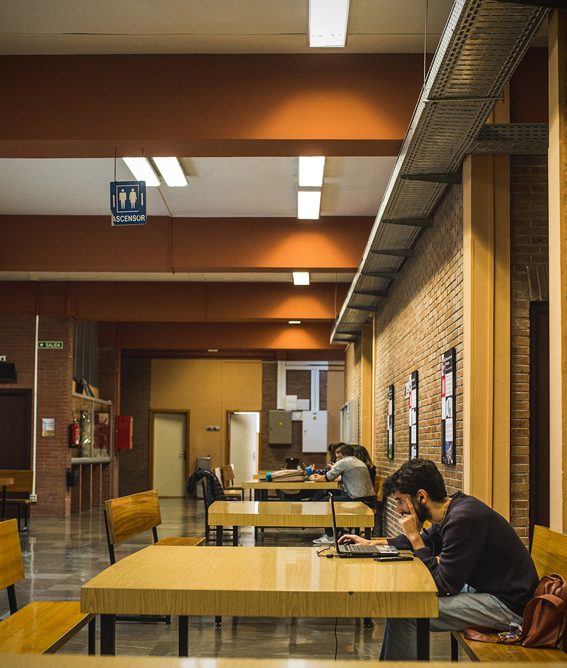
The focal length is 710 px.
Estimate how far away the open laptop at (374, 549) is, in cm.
285.5
